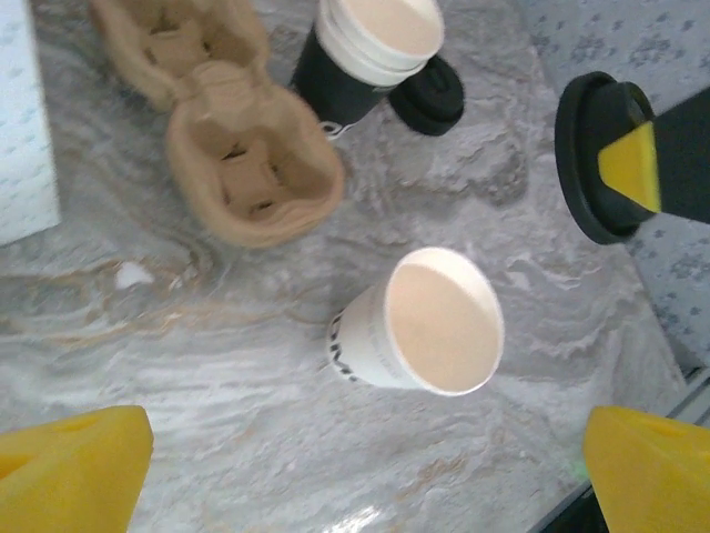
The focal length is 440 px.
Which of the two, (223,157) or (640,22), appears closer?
(223,157)

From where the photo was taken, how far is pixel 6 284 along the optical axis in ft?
0.815

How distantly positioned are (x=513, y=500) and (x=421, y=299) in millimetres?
212

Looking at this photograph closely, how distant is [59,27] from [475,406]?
1.439 feet

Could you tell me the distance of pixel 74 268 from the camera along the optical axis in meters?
0.268

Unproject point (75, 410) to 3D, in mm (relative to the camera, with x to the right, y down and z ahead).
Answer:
(-163, 82, 247)

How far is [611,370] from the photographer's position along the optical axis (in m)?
0.490

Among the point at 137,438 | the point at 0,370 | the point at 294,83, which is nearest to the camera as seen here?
the point at 137,438

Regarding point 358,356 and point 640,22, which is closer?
point 358,356

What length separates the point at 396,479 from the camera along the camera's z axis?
1.076ft

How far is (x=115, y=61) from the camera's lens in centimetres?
26.7

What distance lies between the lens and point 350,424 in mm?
323

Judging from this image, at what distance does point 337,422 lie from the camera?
1.047 ft

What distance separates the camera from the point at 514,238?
476mm

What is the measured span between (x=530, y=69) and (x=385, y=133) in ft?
1.017

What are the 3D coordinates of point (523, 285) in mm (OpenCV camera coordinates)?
(172, 20, 460)

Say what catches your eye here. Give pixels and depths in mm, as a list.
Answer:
- brown carrier (250, 167): 322 mm

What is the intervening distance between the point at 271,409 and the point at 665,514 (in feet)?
0.858
